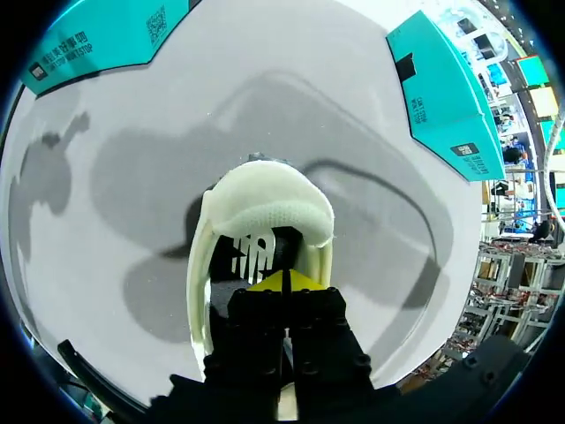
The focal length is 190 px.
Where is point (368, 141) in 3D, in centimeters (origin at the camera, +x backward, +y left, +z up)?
(-21.6, -10.5, 8.0)

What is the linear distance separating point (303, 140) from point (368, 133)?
0.10m

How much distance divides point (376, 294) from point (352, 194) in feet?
0.48

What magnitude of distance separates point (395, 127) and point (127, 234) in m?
0.37

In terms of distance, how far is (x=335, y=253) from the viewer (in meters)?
0.20

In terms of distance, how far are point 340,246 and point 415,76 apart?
1.074 feet

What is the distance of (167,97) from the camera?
143 millimetres

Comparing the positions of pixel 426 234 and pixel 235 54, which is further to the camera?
pixel 426 234

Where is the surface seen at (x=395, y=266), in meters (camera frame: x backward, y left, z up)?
(-0.229, -0.158, -0.091)

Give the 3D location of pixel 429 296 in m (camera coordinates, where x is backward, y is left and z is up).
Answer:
(-0.274, -0.302, -0.196)

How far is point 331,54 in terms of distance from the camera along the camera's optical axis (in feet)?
0.68

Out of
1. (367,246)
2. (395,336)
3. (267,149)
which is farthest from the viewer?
(395,336)

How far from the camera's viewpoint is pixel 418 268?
25.2 centimetres

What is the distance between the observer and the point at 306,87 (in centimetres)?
19.2

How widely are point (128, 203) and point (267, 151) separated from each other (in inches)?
5.87

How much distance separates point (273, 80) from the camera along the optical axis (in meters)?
0.18

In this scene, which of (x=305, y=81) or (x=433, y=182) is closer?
(x=305, y=81)

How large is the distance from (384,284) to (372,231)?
3.45 inches

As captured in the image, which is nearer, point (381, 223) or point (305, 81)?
point (305, 81)

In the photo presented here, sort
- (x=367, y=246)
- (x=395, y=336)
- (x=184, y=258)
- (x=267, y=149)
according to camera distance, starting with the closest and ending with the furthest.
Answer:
(x=184, y=258), (x=267, y=149), (x=367, y=246), (x=395, y=336)

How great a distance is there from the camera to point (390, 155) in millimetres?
229

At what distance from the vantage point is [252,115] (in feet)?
0.56

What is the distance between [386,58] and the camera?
0.820 ft
